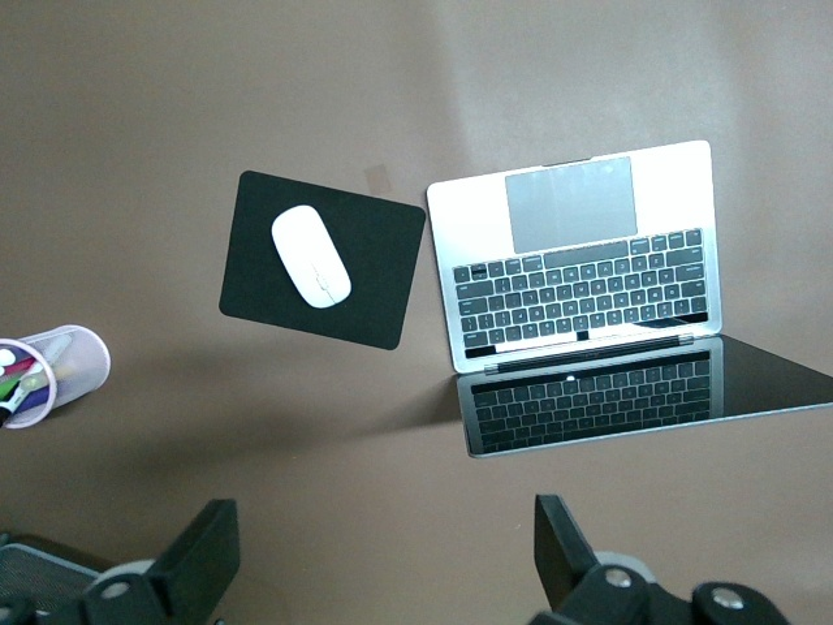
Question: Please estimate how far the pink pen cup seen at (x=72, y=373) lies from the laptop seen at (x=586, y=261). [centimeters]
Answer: 56 cm.

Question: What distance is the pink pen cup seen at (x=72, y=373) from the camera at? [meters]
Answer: 0.53 m.

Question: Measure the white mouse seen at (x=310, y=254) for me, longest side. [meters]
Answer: 0.11 m.

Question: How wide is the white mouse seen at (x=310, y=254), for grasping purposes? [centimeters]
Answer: 6 cm.

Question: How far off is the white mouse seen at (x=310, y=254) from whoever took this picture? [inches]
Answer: 21 in.

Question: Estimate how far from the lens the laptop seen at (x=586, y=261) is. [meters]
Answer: 0.55 m.

